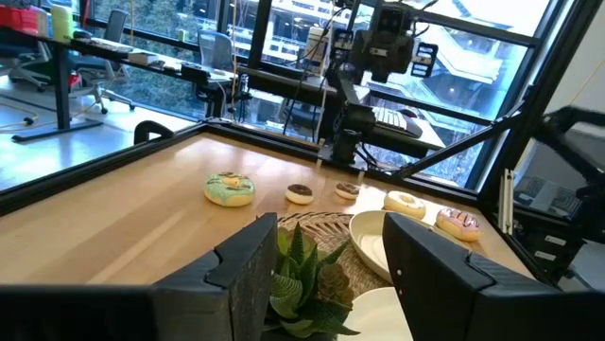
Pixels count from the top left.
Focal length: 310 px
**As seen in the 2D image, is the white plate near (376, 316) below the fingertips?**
Yes.

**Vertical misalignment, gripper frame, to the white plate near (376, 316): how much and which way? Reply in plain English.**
A correction of 18.8 centimetres down.

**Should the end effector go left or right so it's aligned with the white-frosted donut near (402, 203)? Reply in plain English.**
Right.

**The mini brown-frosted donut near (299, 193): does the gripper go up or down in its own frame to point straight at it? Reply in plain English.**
Move down.

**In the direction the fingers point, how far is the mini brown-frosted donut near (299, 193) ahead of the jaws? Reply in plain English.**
Still 41.6 centimetres.

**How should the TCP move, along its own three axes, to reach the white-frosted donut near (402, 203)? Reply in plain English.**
Shift 13.5 centimetres to the right, 14.4 centimetres down and 32.3 centimetres forward.

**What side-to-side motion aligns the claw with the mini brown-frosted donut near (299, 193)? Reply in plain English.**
That's 2.3 centimetres to the left.

